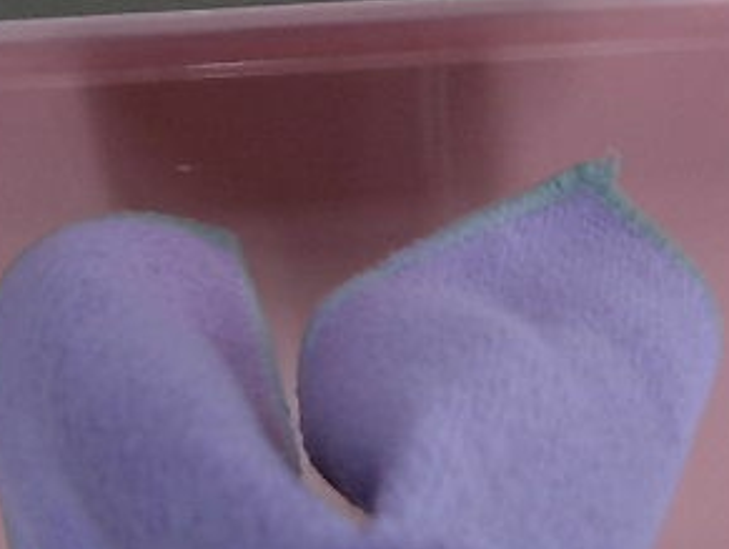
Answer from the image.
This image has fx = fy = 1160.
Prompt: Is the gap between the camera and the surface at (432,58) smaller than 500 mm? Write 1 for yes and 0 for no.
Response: 1

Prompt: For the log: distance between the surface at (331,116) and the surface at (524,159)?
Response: distance from the surface at (331,116) to the surface at (524,159) is roughly 58 mm

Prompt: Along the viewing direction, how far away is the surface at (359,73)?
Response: The z-distance from the camera to the surface at (359,73) is 327 mm.

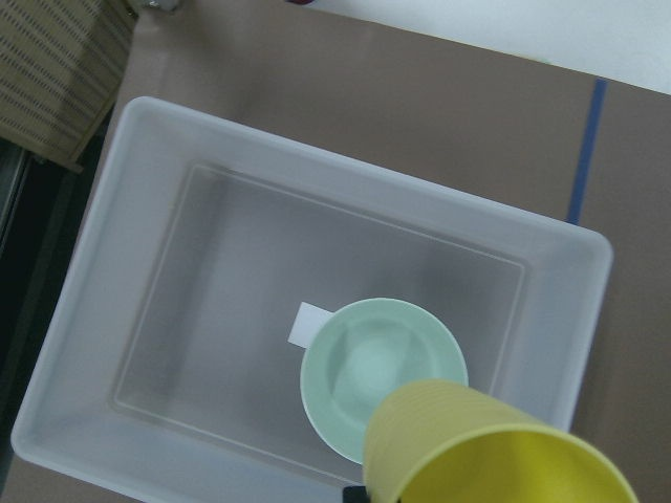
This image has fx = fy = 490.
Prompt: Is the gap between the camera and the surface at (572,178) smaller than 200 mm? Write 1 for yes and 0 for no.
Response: 0

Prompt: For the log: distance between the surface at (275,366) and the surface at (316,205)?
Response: distance from the surface at (275,366) to the surface at (316,205) is roughly 131 mm

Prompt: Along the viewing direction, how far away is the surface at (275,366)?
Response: The z-distance from the camera to the surface at (275,366) is 378 mm.

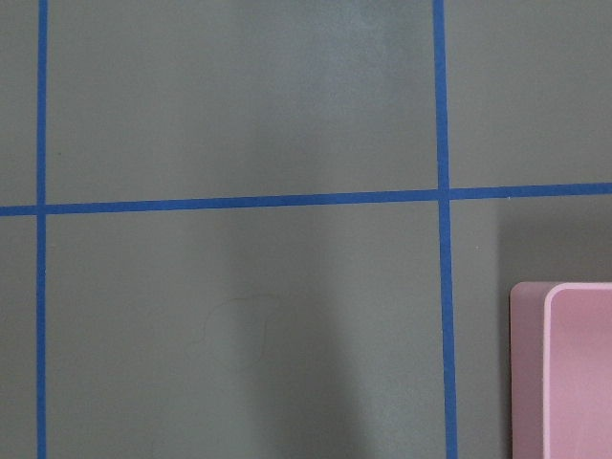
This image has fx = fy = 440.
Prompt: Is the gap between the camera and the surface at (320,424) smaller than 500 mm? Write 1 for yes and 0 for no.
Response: 1

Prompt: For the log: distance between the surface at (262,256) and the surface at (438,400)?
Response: distance from the surface at (262,256) to the surface at (438,400) is roughly 208 mm

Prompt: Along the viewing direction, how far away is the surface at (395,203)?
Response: The z-distance from the camera to the surface at (395,203) is 409 mm.

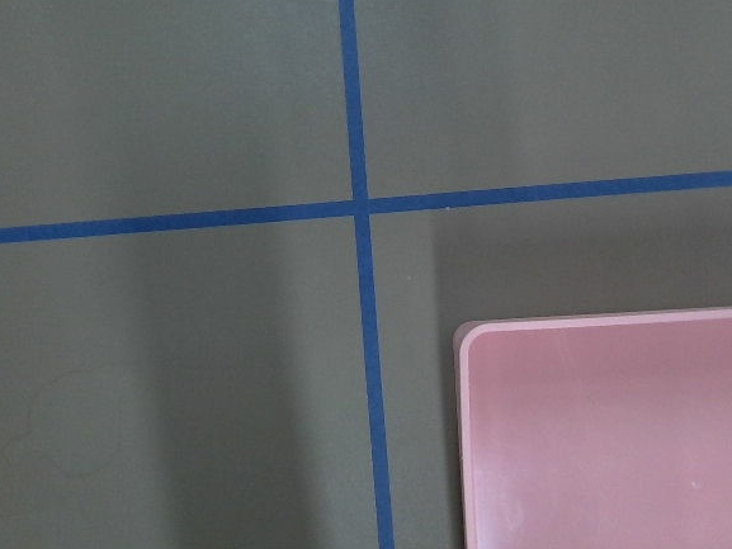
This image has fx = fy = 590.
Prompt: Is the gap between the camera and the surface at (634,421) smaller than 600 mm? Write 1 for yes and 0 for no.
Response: 1

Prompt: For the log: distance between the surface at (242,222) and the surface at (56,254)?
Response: distance from the surface at (242,222) to the surface at (56,254) is roughly 124 mm

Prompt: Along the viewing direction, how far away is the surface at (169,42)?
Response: The z-distance from the camera to the surface at (169,42) is 386 mm.

